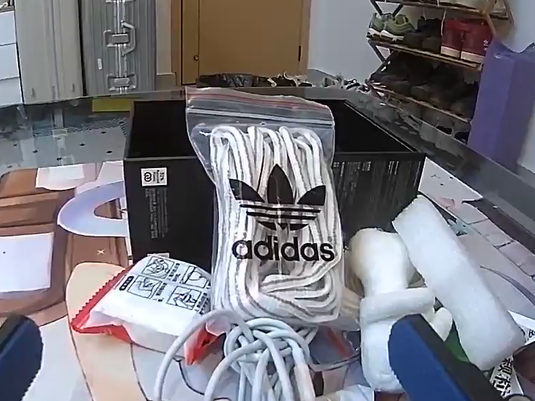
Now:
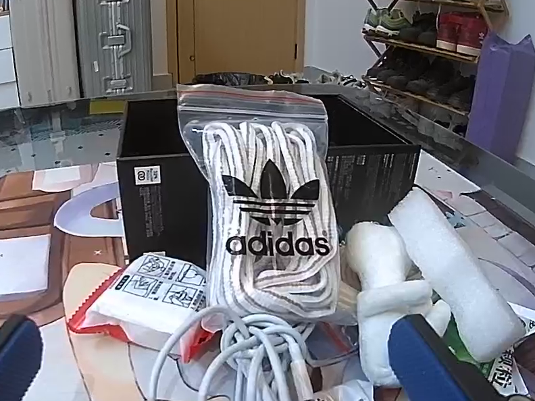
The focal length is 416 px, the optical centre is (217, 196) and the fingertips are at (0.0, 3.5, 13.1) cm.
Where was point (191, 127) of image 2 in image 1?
[199, 130]
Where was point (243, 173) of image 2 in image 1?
[250, 177]
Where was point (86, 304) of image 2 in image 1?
[90, 303]
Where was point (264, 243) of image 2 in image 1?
[270, 248]
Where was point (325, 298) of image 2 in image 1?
[328, 304]
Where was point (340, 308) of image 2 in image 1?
[343, 313]
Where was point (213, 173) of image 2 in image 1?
[220, 177]
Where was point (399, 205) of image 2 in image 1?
[403, 212]
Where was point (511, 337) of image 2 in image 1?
[511, 346]
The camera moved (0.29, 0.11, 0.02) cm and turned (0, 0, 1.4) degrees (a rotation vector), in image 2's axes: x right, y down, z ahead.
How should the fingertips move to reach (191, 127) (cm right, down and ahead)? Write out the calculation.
Match in image 1: (199, 130)
Lens distortion: small
Without the rotation = (199, 130) rotated by (0, 0, -1.4) degrees = (197, 130)
Disparity in x = 197 - 191 = 6 px, too small to triangulate
Depth by eye ≈ 19.4 cm
Right of the camera = (x - centre x) * depth / focal length = (191 - 217) * 19.4 / 416 = -1.2 cm
Down from the camera = (y - centre y) * depth / focal length = (127 - 196) * 19.4 / 416 = -3.2 cm
From the fingertips = (right, down, depth) - fingertips = (-1.2, -3.2, 19.4) - (0.0, 3.5, 13.1) = (-1.2, -6.7, 6.3) cm
Between the fingers? no
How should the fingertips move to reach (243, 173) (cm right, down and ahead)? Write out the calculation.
Match in image 1: (250, 177)
Lens distortion: small
Without the rotation = (250, 177) rotated by (0, 0, -1.4) degrees = (250, 176)
Disparity in x = 250 - 243 = 7 px, too small to triangulate
Depth by eye ≈ 18.1 cm
Right of the camera = (x - centre x) * depth / focal length = (243 - 217) * 18.1 / 416 = 1.1 cm
Down from the camera = (y - centre y) * depth / focal length = (173 - 196) * 18.1 / 416 = -1.0 cm
From the fingertips = (right, down, depth) - fingertips = (1.1, -1.0, 18.1) - (0.0, 3.5, 13.1) = (1.1, -4.5, 5.0) cm
Between the fingers? no
